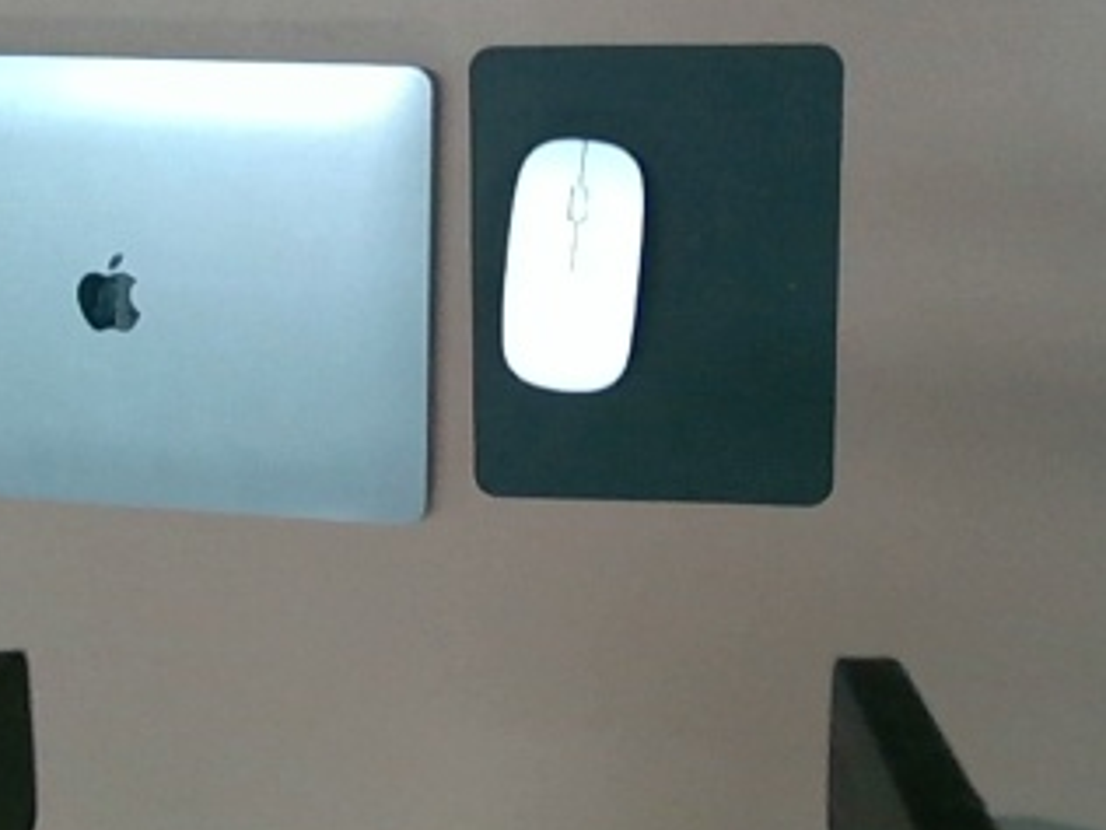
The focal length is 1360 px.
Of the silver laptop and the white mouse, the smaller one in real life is the white mouse.
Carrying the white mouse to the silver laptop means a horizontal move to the left in the frame.
